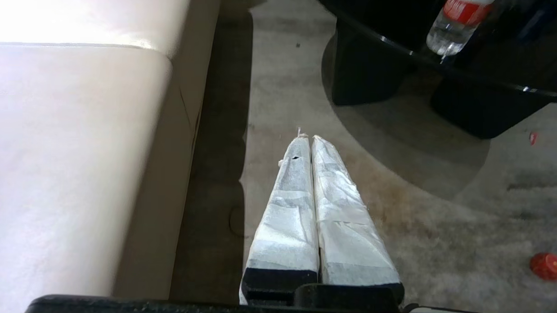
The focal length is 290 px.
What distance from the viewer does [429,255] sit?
745 mm

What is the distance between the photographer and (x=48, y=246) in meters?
0.285

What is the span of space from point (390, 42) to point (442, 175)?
21.62 inches

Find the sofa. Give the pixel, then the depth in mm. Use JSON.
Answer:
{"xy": [61, 21], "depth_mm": 510}

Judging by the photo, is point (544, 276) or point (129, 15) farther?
point (544, 276)

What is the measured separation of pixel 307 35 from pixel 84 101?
1.057 metres

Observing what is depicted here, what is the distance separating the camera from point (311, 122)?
979 millimetres

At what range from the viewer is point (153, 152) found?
0.394 metres

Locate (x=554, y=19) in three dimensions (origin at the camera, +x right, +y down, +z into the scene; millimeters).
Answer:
(591, -294, 618)

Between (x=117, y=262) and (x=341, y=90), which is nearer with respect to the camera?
(x=117, y=262)

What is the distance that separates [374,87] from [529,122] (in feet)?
2.022

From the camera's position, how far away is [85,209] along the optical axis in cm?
31.2

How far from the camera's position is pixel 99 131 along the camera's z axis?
372 millimetres

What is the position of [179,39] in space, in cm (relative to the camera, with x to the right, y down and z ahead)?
(-18.0, -21.2, 53.4)

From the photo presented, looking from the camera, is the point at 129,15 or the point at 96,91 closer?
the point at 96,91

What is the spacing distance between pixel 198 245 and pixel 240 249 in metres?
0.106

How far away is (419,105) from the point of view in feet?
3.484

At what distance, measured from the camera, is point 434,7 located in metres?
0.619
